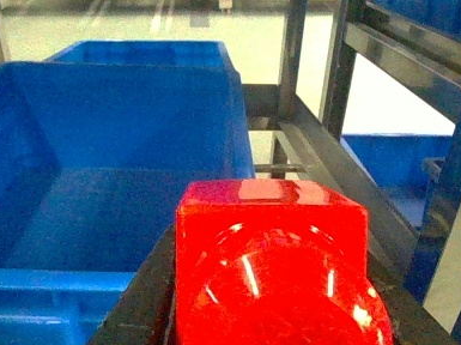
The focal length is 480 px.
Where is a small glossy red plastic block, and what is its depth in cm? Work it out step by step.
Location: (284, 331)
Edges: (176, 295), (377, 295)
Size in pixels = 377 − 176 = 201 px
Physical size ≈ 2.8 cm
Depth = focal length × physical size ÷ size in pixels = 480 × 2.8 ÷ 201 = 6.7 cm
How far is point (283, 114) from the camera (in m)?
1.062
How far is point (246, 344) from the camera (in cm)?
6.3
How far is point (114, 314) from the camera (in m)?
0.071
